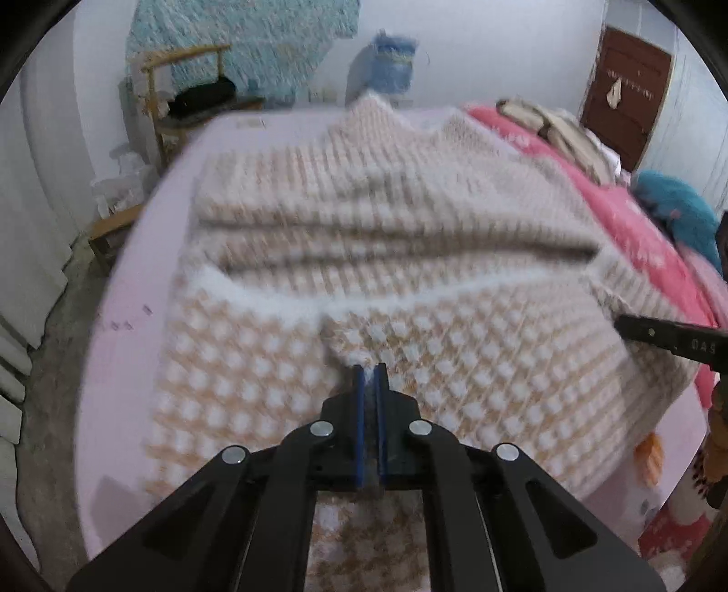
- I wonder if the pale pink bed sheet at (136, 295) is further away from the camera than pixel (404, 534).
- yes
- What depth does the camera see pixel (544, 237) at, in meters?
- 0.188 meters
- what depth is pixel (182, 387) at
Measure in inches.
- 3.7 inches
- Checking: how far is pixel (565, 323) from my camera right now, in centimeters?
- 13.1 centimeters
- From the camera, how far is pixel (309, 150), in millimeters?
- 219 millimeters
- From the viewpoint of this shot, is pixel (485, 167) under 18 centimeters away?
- no
